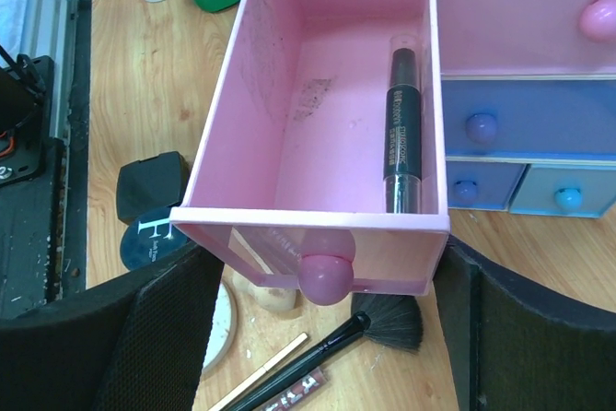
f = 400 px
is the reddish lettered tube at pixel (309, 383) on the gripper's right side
no

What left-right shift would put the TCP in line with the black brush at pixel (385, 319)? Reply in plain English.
The lateral move that lines the hand up with the black brush at pixel (385, 319) is 36mm to the right.

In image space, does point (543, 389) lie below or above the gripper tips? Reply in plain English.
In the picture, point (543, 389) is below the gripper tips.

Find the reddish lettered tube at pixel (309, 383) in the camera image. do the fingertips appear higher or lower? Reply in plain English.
In the camera image, the fingertips appear higher than the reddish lettered tube at pixel (309, 383).

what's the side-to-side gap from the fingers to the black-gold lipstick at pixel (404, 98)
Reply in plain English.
In the left-right direction, the black-gold lipstick at pixel (404, 98) is displaced from the claw by 31mm to the right.

